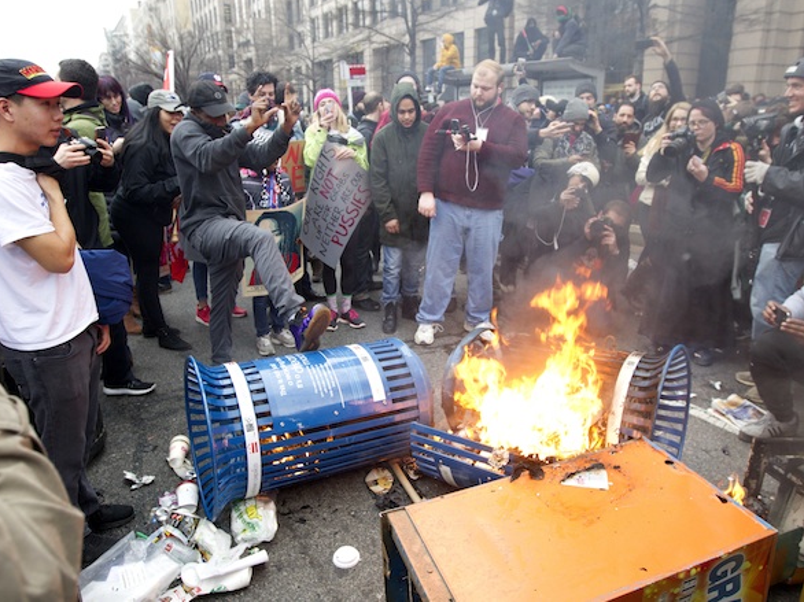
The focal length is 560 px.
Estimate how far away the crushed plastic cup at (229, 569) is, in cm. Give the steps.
Endpoints: (179, 579), (268, 558)
Actual span ≈ 40.8 cm
Span in the image = √((268 − 179)² + (579 − 558)²) = 91 px
Depth = focal length × actual span ÷ span in the image = 560 × 40.8 ÷ 91 = 251.1 cm
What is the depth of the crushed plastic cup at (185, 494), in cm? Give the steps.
Endpoints: (190, 480), (190, 512)
Actual span ≈ 16.9 cm
Span in the image = 512 − 480 = 32 px
Depth = focal length × actual span ÷ span in the image = 560 × 16.9 ÷ 32 = 295.8 cm
